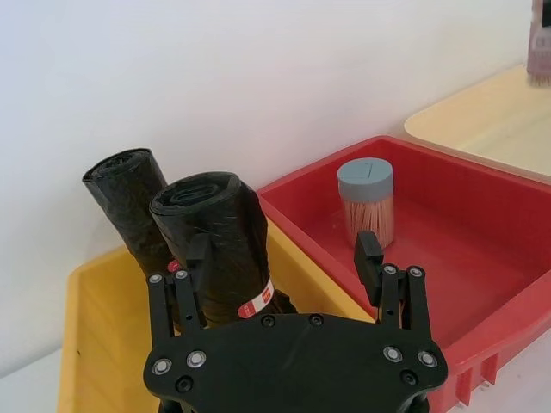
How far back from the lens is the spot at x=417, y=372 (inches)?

3.9 inches

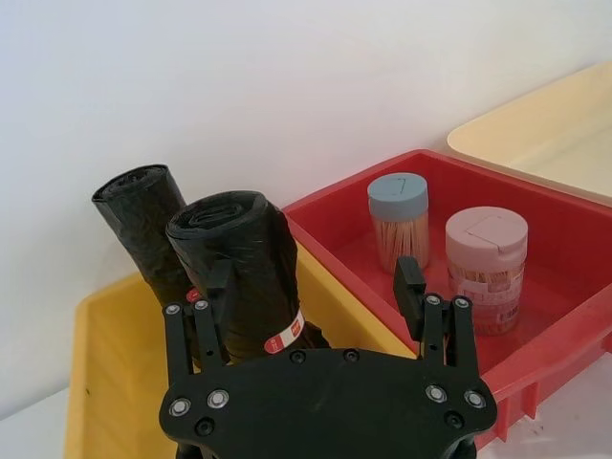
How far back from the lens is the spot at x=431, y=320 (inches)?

5.7 inches

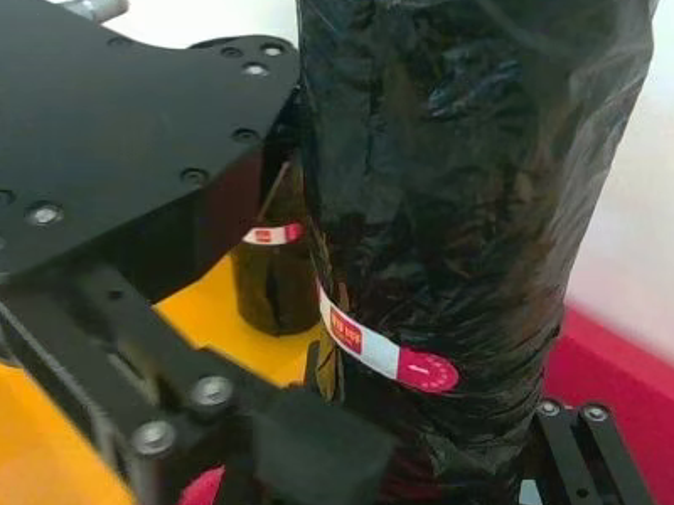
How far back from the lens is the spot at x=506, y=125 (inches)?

3.2 inches

